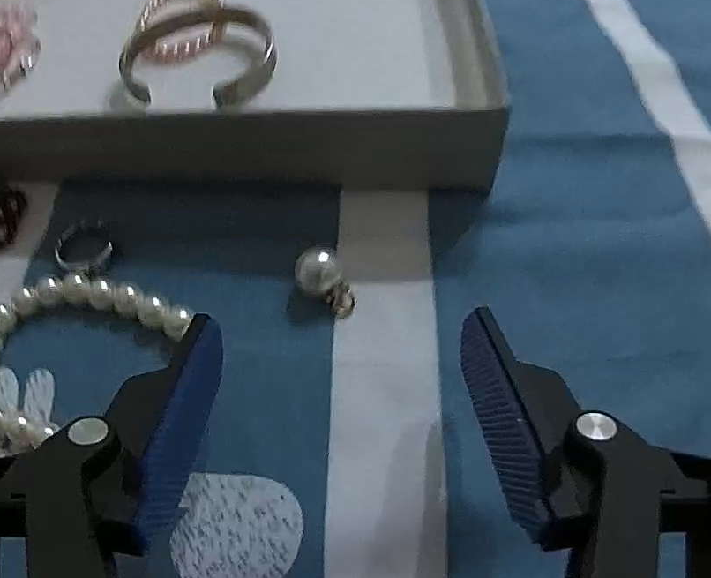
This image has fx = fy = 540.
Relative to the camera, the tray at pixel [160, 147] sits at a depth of 15.7 cm.
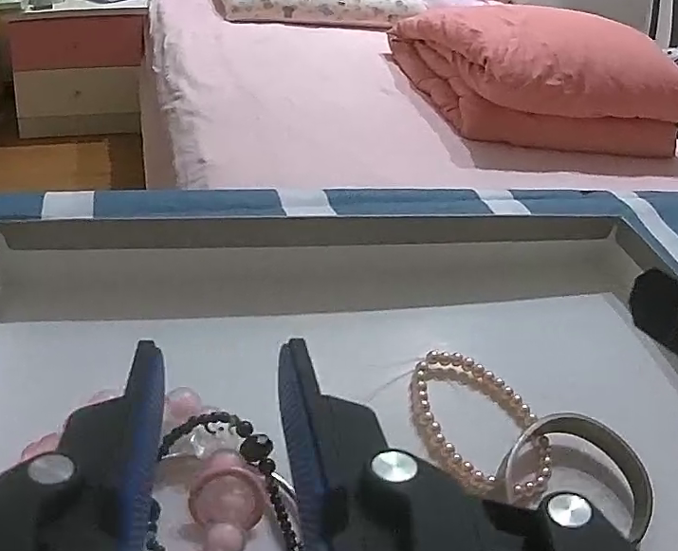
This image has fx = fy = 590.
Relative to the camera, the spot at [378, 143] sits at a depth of 110.6 cm.
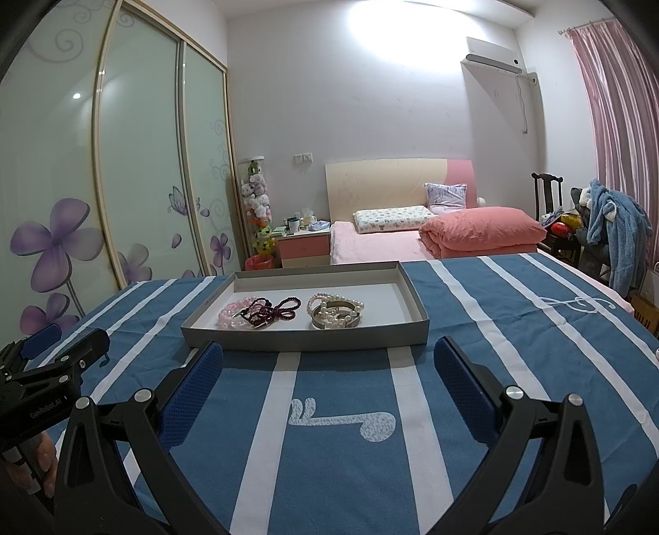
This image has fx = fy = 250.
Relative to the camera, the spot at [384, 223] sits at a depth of 190.4 cm.
